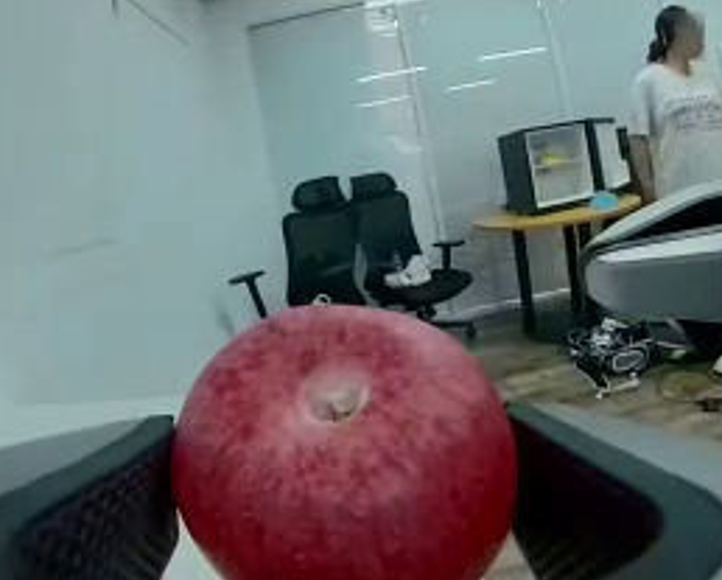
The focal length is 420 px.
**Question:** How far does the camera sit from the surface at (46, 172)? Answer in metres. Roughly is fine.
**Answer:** 1.0 m

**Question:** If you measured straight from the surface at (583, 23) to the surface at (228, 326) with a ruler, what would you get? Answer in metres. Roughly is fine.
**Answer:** 3.2 m

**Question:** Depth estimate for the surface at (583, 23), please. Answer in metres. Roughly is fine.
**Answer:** 2.5 m

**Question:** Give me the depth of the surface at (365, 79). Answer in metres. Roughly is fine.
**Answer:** 2.6 m

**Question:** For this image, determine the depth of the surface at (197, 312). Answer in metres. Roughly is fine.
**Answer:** 1.9 m

